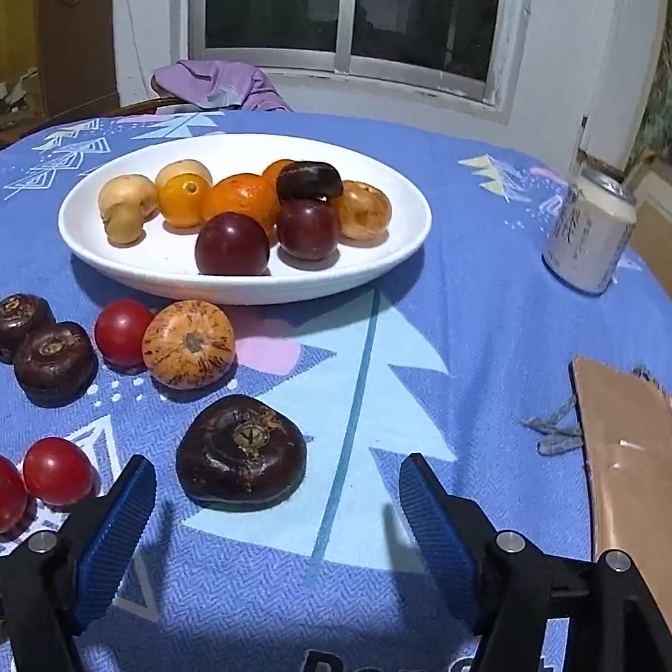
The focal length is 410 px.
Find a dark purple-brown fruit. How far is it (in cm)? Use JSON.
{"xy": [241, 454], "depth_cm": 13.7}
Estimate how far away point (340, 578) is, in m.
0.125
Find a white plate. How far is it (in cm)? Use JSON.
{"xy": [178, 281], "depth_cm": 17.5}
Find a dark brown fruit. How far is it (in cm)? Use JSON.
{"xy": [10, 323], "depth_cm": 17.8}
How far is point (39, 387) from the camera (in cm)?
16.0
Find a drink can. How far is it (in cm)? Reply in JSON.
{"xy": [598, 215], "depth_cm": 21.7}
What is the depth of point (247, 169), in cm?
34.4
